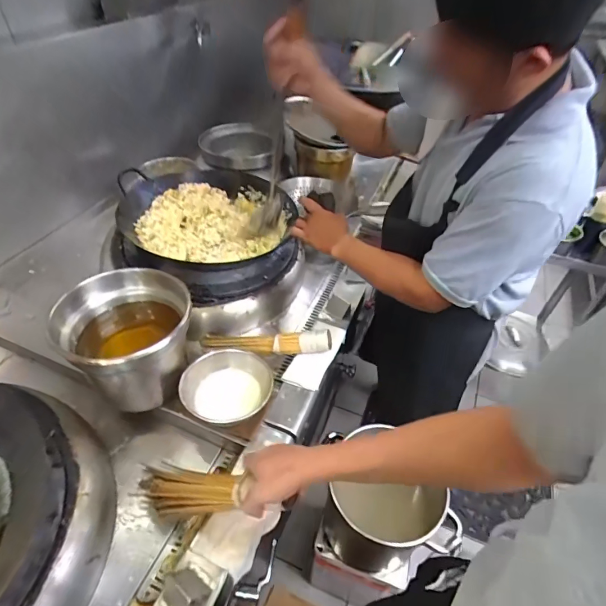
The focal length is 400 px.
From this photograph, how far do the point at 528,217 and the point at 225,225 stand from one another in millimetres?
750

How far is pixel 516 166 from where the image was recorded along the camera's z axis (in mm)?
549

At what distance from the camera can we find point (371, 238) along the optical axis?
116.1 cm

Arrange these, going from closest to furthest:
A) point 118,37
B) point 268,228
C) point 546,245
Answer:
point 546,245, point 268,228, point 118,37

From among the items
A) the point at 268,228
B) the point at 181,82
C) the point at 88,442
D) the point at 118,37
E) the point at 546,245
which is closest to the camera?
the point at 546,245

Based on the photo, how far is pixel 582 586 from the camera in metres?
0.19

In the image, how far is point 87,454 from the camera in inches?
26.97

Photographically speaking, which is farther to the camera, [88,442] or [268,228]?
[268,228]

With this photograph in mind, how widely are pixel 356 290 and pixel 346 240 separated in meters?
0.23

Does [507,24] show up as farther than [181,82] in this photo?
No

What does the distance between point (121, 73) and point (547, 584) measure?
5.271ft

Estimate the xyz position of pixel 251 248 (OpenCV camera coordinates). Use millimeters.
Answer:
(-127, -135, 981)

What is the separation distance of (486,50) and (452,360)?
2.001 ft

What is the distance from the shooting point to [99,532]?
633 mm

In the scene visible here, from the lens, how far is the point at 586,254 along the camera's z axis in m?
1.14

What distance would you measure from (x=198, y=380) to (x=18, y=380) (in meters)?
0.41

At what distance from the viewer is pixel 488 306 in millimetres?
791

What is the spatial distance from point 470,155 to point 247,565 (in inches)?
28.64

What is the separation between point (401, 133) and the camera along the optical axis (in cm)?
82.7

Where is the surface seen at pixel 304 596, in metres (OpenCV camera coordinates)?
(0.004, 0.864, 1.173)

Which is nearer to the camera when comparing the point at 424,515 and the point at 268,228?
the point at 424,515

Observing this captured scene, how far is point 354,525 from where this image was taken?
79.4cm

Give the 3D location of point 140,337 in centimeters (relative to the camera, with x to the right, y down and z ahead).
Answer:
(-34.0, 7.2, 83.2)
